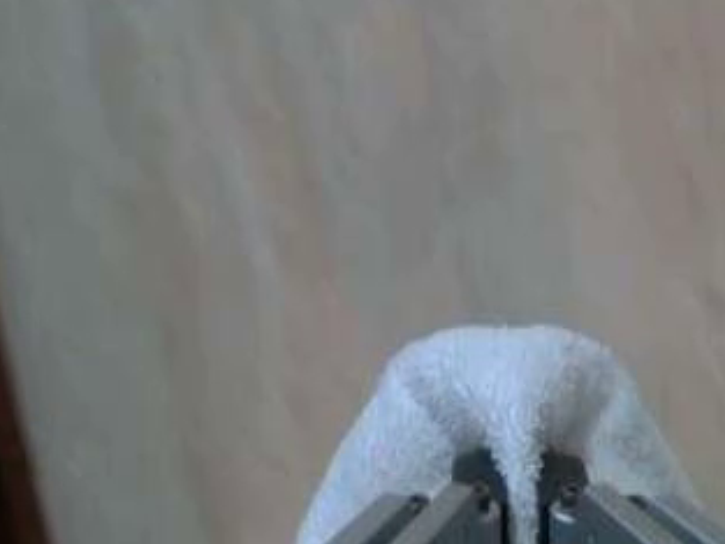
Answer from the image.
Query: Would you say the spot at column 459, row 107 sits under 0.48 meters away from the camera? True or false?
Result: True.
Query: I want to know how far the spot at column 325, row 75 is from the camera.
Result: 0.353 meters.
Query: Please report the distance between the lens and the spot at column 603, row 216.
Result: 0.339 meters.
Query: Pick the farther one: the spot at column 672, row 5 or the spot at column 269, row 322.
Result: The spot at column 269, row 322.
Query: what is distance of the spot at column 591, row 112 to the camera
Result: 0.334 meters.
